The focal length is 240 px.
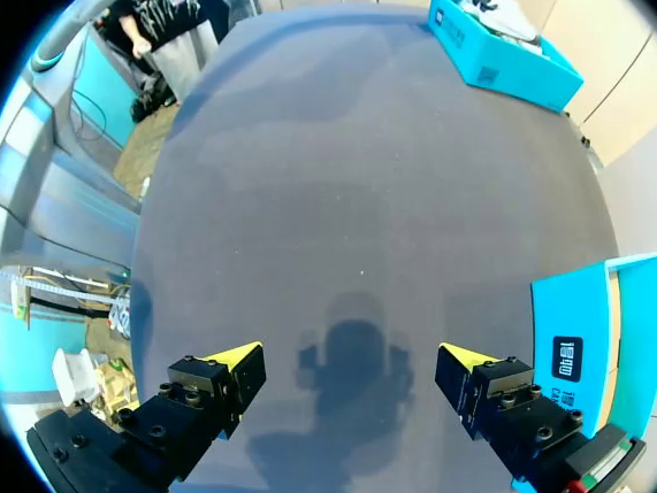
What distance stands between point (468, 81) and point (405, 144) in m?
0.259

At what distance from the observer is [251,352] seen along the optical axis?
9.3cm

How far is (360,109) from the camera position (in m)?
0.355

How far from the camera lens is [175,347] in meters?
0.285

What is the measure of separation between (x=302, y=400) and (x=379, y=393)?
3.71 inches

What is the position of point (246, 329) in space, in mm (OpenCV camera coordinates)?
(-105, 103, 282)

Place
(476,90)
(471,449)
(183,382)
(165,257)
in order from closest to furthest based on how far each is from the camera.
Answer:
1. (183,382)
2. (471,449)
3. (165,257)
4. (476,90)

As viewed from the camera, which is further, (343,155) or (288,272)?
(343,155)

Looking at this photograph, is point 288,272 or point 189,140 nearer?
point 288,272

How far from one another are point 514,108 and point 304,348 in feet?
1.954

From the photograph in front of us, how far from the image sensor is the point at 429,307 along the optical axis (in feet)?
0.865

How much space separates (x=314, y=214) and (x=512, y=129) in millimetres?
406

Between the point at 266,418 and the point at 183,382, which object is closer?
the point at 183,382

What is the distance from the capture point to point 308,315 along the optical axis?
27.8cm

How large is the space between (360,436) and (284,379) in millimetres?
120

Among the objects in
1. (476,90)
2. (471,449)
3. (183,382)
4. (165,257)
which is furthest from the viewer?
(476,90)

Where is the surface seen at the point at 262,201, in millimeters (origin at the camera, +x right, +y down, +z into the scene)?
(-92, -63, 326)

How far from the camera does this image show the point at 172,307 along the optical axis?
11.87 inches

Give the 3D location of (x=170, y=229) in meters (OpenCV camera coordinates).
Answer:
(-0.259, -0.031, 0.336)

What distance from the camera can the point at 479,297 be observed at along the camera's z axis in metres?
0.258

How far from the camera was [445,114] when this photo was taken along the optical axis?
339 millimetres

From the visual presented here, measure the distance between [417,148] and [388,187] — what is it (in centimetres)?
8.6

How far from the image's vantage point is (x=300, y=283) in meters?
0.290
